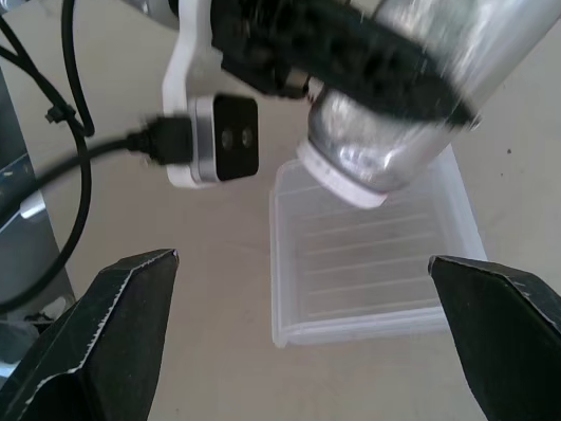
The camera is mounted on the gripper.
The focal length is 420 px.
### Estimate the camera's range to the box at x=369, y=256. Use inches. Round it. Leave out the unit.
10

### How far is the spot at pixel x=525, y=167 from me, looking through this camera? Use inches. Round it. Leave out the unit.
10

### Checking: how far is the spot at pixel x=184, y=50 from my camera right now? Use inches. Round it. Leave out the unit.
6

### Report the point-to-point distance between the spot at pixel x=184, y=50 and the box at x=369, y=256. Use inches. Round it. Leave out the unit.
6

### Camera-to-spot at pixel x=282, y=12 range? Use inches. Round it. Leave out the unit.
5

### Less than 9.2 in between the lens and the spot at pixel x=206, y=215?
Nope

